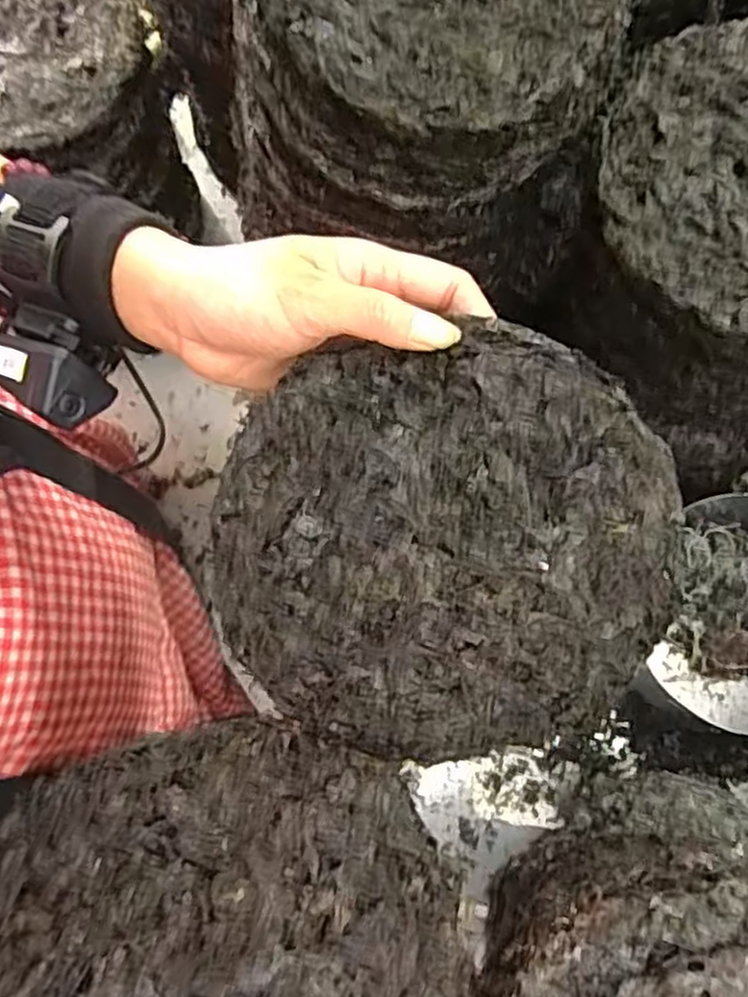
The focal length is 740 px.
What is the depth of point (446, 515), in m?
0.31
